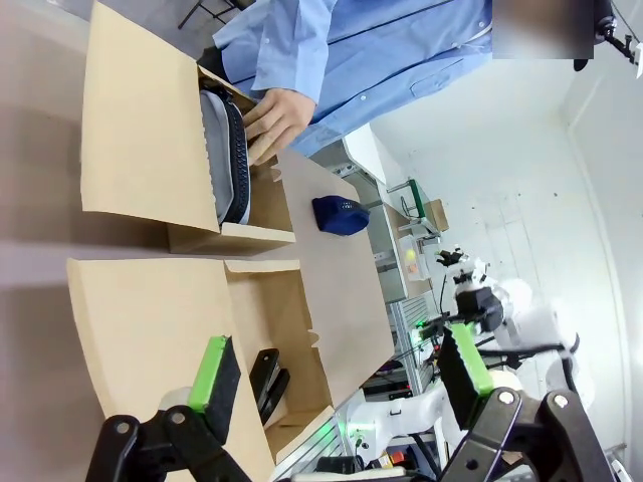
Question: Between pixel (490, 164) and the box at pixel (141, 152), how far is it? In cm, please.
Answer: Close to 357.8 centimeters.

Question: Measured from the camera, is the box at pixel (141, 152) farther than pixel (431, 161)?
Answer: no

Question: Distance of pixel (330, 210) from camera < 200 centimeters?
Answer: yes

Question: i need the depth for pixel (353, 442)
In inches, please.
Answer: 37.8 inches from the camera.

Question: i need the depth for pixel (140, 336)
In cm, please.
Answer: Somewhere near 24.9 centimeters.

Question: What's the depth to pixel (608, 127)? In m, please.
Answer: Pixel (608, 127) sits about 2.328 meters away.

